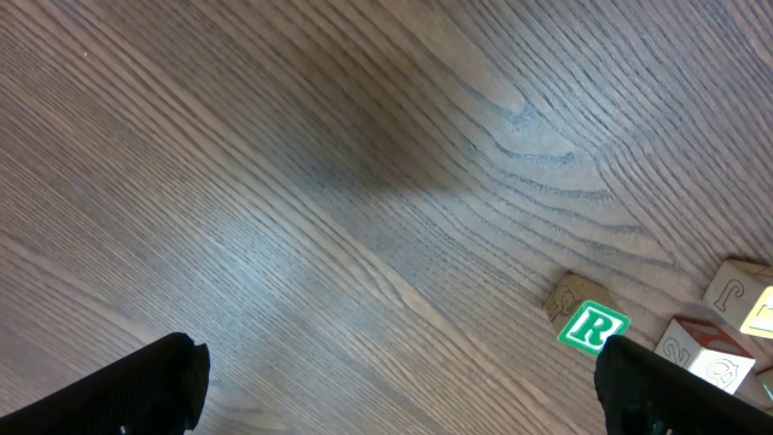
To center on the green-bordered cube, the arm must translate right.
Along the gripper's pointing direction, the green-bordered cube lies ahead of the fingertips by 0.10 meters.
